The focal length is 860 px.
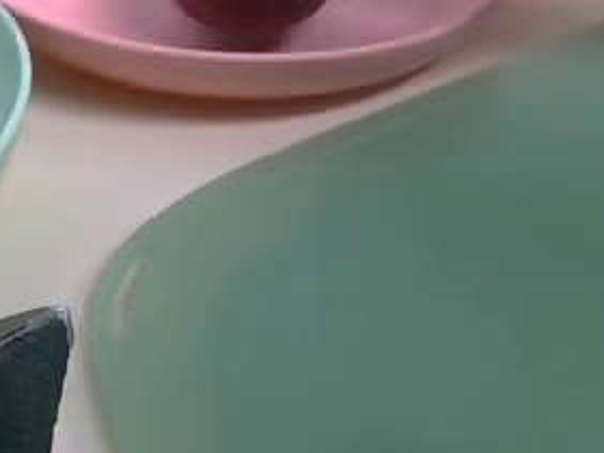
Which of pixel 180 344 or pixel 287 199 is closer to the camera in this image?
pixel 180 344

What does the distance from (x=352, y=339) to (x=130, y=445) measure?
0.171 feet

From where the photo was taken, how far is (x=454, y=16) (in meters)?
0.290

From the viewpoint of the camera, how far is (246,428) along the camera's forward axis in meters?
0.164

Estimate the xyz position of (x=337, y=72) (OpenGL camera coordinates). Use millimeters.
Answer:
(10, 44, -247)

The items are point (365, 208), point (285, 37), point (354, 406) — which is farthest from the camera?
point (285, 37)

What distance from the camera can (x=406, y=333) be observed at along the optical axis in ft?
0.608

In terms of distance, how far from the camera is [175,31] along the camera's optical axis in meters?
0.280

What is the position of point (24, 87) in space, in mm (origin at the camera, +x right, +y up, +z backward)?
(-69, 35, -213)

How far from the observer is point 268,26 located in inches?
10.50

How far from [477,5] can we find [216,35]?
83mm

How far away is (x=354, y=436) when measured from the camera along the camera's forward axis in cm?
16.3

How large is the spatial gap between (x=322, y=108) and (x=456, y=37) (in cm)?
4.9

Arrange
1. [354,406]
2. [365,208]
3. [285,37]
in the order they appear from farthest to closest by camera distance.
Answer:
[285,37]
[365,208]
[354,406]

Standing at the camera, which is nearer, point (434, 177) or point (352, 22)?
point (434, 177)

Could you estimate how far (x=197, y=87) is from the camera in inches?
9.47

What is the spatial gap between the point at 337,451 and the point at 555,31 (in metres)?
0.202

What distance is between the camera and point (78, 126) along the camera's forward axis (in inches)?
9.60

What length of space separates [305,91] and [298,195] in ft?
0.138

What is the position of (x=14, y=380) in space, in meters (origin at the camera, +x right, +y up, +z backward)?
(-0.029, -0.015, -0.084)

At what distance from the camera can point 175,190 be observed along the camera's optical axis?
224mm

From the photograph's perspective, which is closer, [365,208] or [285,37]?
[365,208]

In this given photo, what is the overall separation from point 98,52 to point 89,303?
8.1 cm
